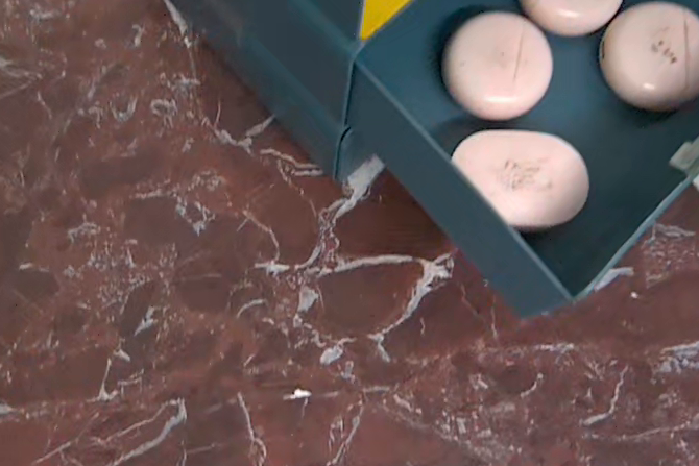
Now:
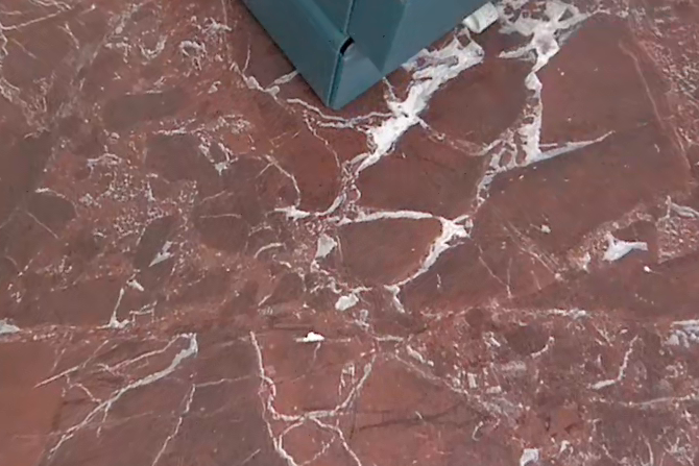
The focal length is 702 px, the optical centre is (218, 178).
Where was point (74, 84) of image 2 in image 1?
[49, 155]
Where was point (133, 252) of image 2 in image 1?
[117, 322]
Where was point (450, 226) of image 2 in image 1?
[430, 268]
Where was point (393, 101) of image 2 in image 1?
hidden
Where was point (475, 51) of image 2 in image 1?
hidden
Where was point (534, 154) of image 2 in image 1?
hidden
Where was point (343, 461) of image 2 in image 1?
out of view
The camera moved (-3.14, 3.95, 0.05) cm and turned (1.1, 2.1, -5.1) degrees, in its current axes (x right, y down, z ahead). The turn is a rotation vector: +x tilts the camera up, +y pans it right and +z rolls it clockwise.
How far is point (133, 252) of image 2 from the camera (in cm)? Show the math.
Same point in image 1: (117, 322)
Lens distortion: small, but non-square pixels can throw off triangulation
Depth: about 40.2 cm
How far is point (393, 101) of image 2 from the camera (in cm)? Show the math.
Same point in image 1: hidden, so can't triangulate
Depth: about 43.0 cm
